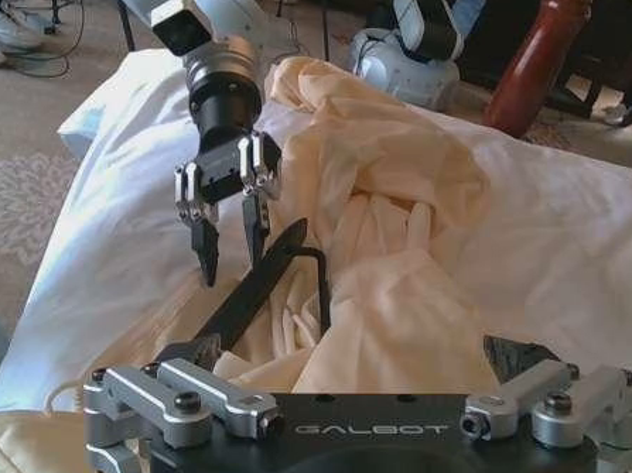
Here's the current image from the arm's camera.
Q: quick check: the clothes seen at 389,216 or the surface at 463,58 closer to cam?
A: The clothes seen at 389,216
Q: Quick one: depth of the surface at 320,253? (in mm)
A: 478 mm
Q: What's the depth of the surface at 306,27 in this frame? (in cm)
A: 332.3 cm
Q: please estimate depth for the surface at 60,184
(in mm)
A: 1463 mm
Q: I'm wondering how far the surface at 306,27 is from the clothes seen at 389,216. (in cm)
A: 305.7 cm
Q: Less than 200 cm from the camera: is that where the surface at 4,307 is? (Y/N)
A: Y
